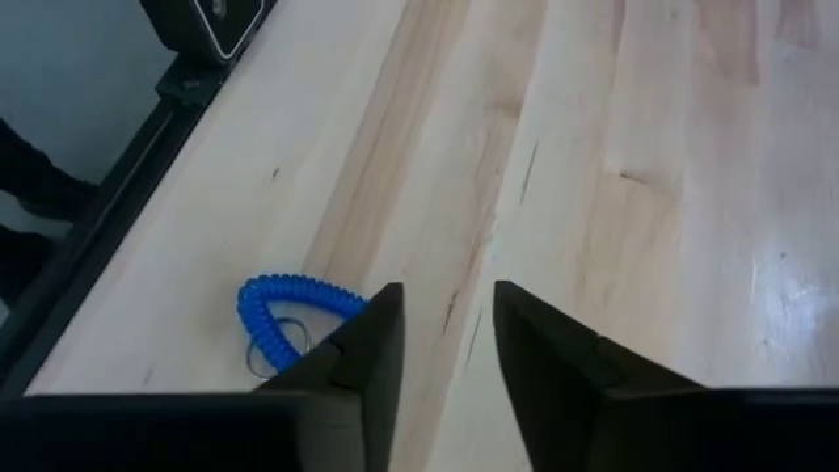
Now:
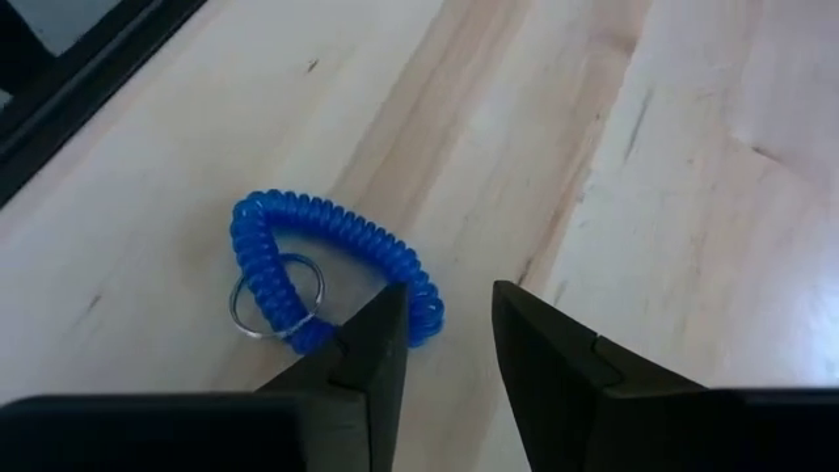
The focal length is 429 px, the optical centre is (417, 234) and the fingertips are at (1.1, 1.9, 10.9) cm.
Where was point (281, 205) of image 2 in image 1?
[270, 285]
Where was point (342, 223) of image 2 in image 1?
[316, 290]
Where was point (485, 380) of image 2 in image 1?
[435, 391]
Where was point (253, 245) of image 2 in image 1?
[256, 319]
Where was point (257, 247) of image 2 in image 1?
[259, 319]
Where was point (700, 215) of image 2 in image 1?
[583, 235]
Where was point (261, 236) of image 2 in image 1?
[260, 311]
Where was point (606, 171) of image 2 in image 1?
[506, 212]
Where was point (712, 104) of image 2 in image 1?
[587, 144]
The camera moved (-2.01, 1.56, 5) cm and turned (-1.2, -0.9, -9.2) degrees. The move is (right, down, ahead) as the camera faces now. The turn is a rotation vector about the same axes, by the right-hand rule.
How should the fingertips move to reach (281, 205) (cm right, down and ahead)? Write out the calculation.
Match in image 1: (270, 285)
Lens distortion: small
Without the rotation = (270, 285) rotated by (1.2, 0.9, 9.2) degrees = (272, 252)
Shift in y = 252 − 205 = 47 px
Pixels from centre = 252 − 234 = 18 px
Depth = (focal length × move down − pixels from centre × move ahead) / shift = (429 × 1.56 − 18 × 5) / 47 = (669.24 − 90) / 47 = 579.24 / 47 = 12.3 cm
Right of the camera = (x − centre x) × depth / focal length = (281 − 417) × 12.3 / 429 = -3.9 cm
Down from the camera = (y − centre y) × depth / focal length = (205 − 234) × 12.3 / 429 = -0.8 cm
From the fingertips = (right, down, depth) − fingertips = (-3.9, -0.8, 12.3) − (1.1, 1.9, 10.9) = (-5.0, -2.7, 1.4) cm
Between the fingers? no
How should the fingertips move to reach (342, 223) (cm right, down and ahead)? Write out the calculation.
Match in image 1: (316, 290)
Lens distortion: small
Without the rotation = (316, 290) rotated by (1.2, 0.9, 9.2) degrees = (316, 265)
Shift in y = 265 − 223 = 42 px
Pixels from centre = 265 − 234 = 31 px
Depth = (focal length × move down − pixels from centre × move ahead) / shift = (429 × 1.56 − 31 × 5) / 42 = (669.24 − 155) / 42 = 514.24 / 42 = 12.2 cm
Right of the camera = (x − centre x) × depth / focal length = (342 − 417) × 12.2 / 429 = -2.1 cm
Down from the camera = (y − centre y) × depth / focal length = (223 − 234) × 12.2 / 429 = -0.3 cm
From the fingertips = (right, down, depth) − fingertips = (-2.1, -0.3, 12.2) − (1.1, 1.9, 10.9) = (-3.2, -2.2, 1.3) cm
Between the fingers? no
